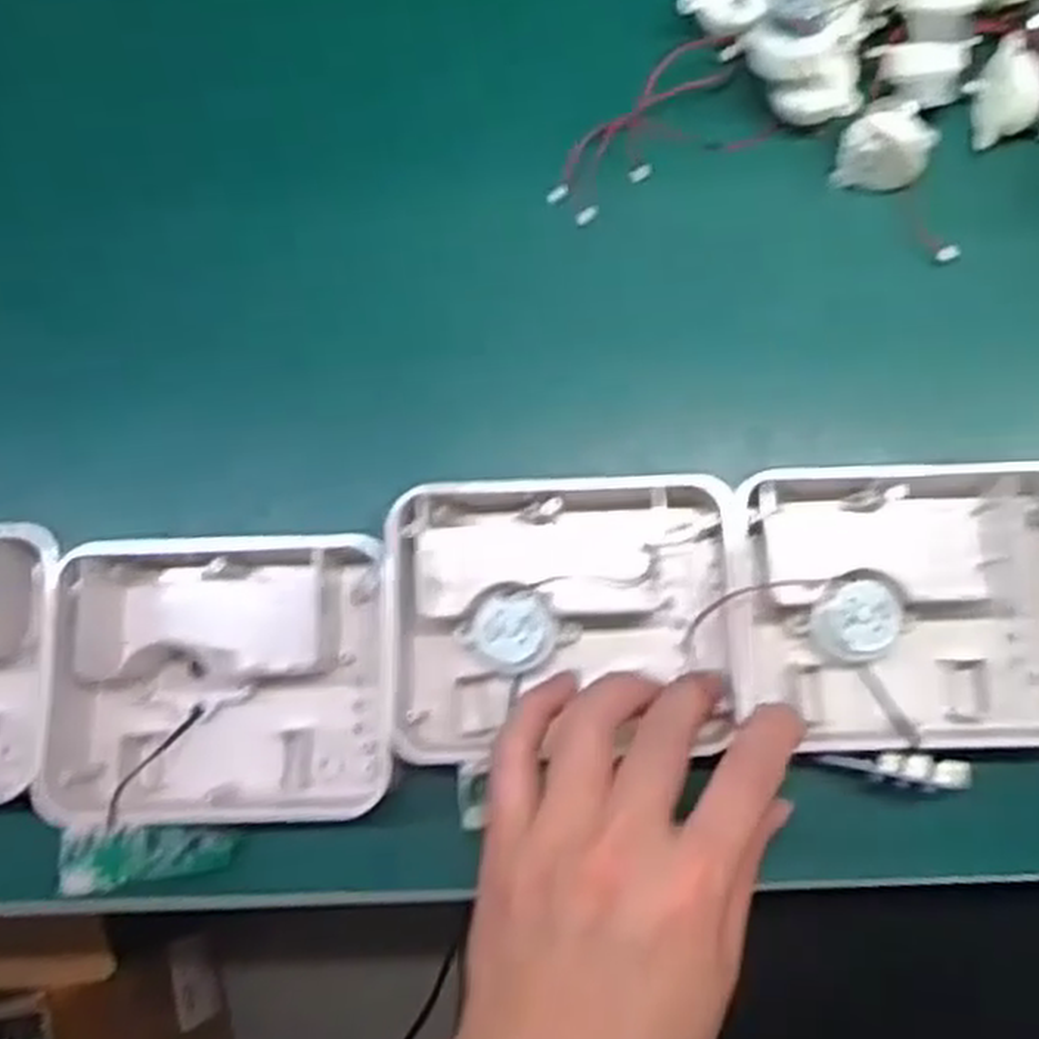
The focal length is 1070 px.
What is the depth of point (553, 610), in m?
0.383
